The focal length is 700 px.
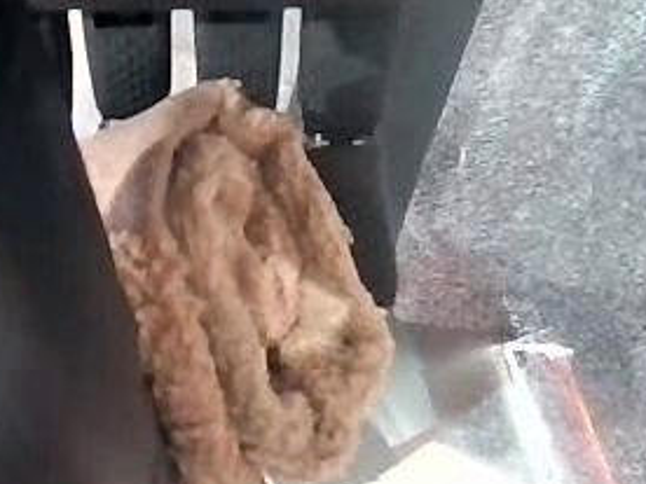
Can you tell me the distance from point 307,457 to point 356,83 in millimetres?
67

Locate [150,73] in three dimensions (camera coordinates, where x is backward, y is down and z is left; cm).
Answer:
(-12.9, -3.2, 3.2)

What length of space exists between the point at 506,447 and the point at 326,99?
640mm

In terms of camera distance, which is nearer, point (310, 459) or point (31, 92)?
point (31, 92)

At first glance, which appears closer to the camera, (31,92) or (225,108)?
(31,92)

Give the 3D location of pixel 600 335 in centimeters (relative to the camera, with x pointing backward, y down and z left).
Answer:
(-64.2, 7.4, -21.8)

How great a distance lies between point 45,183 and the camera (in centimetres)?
7.0

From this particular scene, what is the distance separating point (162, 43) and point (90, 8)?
3.6 cm

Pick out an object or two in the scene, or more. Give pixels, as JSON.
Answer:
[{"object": "cloth", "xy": [242, 300]}]

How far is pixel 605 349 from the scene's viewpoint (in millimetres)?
641

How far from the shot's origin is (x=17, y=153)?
6.5 cm

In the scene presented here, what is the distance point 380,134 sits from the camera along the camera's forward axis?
0.482ft

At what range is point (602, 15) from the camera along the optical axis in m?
0.60

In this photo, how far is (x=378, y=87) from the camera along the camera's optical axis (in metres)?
0.14

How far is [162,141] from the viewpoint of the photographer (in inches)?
4.18

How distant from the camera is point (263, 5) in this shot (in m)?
0.09

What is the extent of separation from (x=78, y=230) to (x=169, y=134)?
0.110ft
